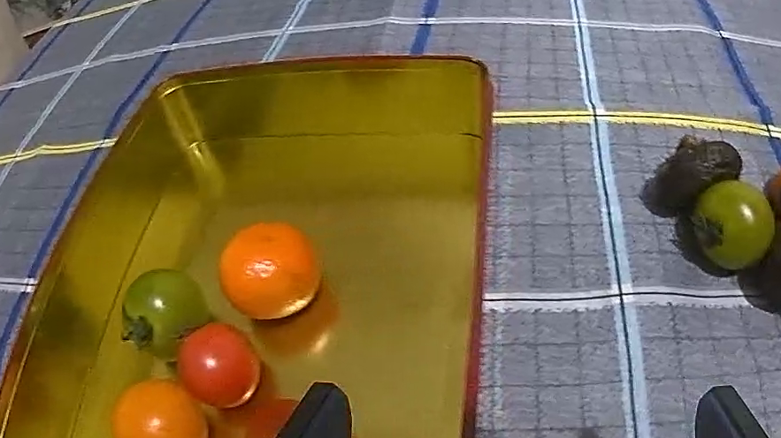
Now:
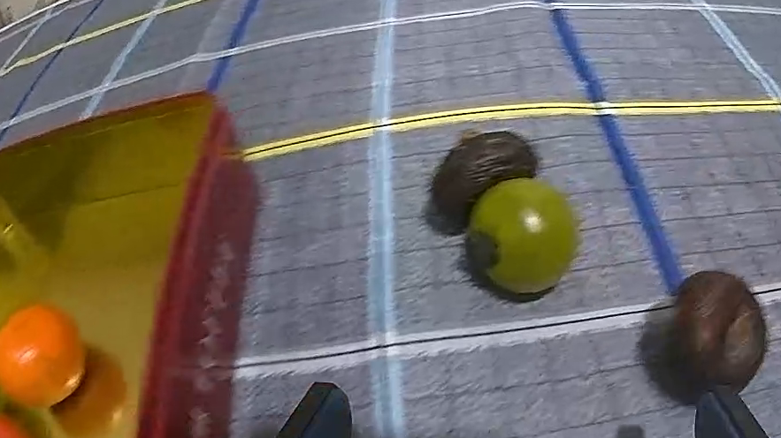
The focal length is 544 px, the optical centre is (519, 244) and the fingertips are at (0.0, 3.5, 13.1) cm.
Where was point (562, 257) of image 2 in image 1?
[765, 246]
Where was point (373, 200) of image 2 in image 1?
[600, 177]
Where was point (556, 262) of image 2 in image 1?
[760, 250]
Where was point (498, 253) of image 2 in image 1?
[722, 237]
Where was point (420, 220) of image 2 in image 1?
[640, 200]
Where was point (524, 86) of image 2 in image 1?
[709, 102]
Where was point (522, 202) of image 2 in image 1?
[740, 199]
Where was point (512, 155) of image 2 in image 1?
[729, 162]
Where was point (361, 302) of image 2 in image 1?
[600, 259]
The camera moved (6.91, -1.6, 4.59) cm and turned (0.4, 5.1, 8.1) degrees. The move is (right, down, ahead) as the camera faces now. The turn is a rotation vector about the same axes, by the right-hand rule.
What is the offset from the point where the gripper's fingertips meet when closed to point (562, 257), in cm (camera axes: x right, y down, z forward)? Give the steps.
Match in image 1: (765, 246)
Lens distortion: too large to triangulate
Depth by eye ≈ 16.9 cm
Right of the camera = (x - centre x) · depth / focal length = (562 - 519) · 16.9 / 544 = 1.3 cm
Down from the camera = (y - centre y) · depth / focal length = (257 - 244) · 16.9 / 544 = 0.4 cm
Offset = (right, down, depth) - fingertips = (1.3, 0.4, 16.9) - (0.0, 3.5, 13.1) = (1.3, -3.1, 3.8) cm
Would closing now pinch that exact spot? no
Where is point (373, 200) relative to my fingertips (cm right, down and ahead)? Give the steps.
Match in image 1: (600, 177)
Lens distortion: small
With the camera's turn undone = (600, 177) rotated by (-0.4, -5.1, -8.1) degrees = (541, 174)
Parallax in x = 541 - 373 = 168 px
Pixels from centre = 541 - 519 = 22 px
Depth = (focal length · move right - pixels from centre · move ahead) / parallax = (544 · 6.91 - 22 · 4.59) / 168 = (3759.04 - 100.98) / 168 = 3658.06 / 168 = 21.8 cm
Right of the camera ≈ -6.0 cm
Down from the camera ≈ -1.8 cm
Offset = (right, down, depth) - fingertips = (-6.0, -1.8, 21.8) - (0.0, 3.5, 13.1) = (-6.0, -5.3, 8.7) cm
Would closing now pinch that exact spot? no
